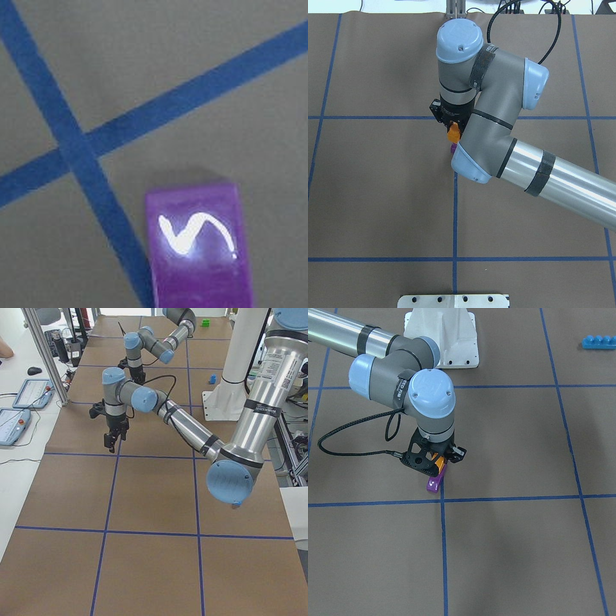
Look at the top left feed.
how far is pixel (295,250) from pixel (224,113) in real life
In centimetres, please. 5.7 cm
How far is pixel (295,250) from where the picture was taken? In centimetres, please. 22.6 cm
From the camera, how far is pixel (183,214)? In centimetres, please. 20.4 cm
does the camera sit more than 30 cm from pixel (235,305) no
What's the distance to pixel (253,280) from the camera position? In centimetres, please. 22.7 cm
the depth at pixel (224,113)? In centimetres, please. 22.4 cm
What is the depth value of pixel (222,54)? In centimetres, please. 22.4 cm
